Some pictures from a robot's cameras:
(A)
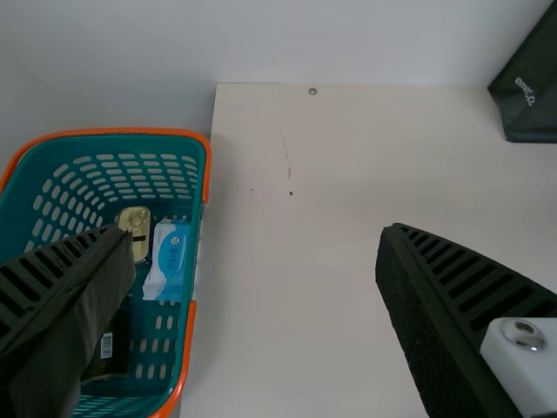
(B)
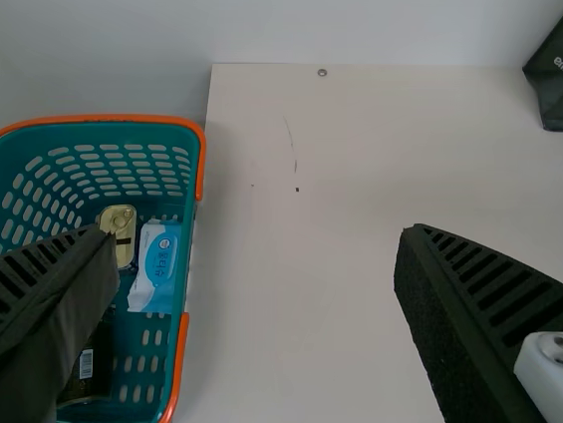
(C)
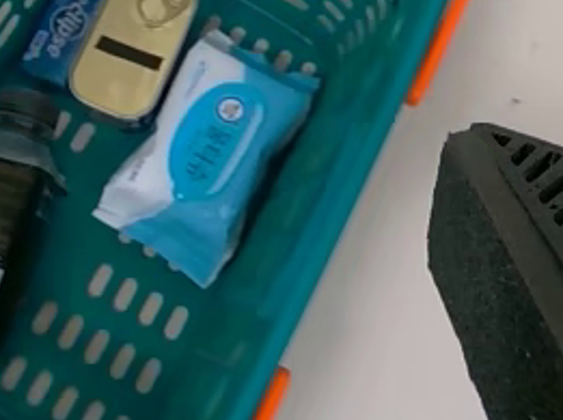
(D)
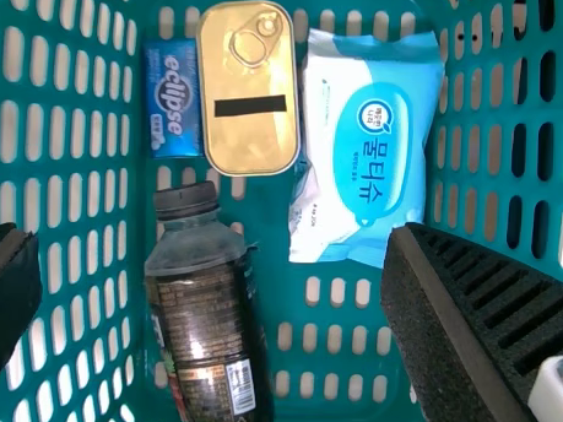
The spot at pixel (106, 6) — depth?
0.262m
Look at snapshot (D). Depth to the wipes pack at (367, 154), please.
0.284m
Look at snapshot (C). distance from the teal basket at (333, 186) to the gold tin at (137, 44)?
0.210m
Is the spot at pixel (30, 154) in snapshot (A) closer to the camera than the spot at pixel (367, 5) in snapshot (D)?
no
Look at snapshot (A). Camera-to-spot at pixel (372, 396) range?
0.386m
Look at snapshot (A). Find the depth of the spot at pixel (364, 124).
0.566m
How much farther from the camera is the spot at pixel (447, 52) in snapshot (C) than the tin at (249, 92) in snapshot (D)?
0.160m
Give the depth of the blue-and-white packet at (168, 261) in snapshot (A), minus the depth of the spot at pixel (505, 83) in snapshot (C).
0.106m
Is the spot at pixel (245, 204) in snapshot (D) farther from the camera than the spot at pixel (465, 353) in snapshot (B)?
yes
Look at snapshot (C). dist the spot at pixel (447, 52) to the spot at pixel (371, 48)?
0.039m
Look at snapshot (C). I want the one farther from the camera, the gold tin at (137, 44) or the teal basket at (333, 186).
the gold tin
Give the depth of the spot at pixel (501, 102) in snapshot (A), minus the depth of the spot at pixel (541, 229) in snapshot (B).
0.086m
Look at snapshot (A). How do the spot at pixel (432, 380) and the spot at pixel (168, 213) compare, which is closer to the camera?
the spot at pixel (432, 380)
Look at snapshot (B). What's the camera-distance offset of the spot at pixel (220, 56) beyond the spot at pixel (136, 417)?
0.080m
